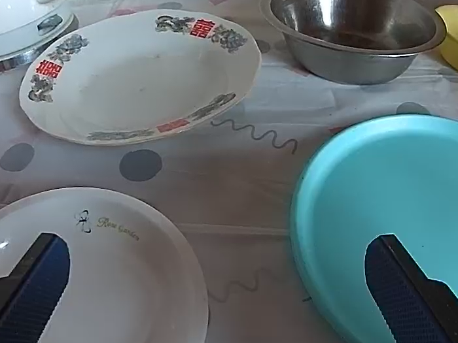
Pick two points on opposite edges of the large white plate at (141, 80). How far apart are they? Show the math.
Physical span ≈ 19.8 cm
Opposite edges: (19, 104), (260, 51)
Span in pixels = √((260 - 19)² + (104 - 51)²) = 247 px
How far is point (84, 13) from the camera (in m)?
0.494
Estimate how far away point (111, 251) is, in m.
0.220
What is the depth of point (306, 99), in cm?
32.6
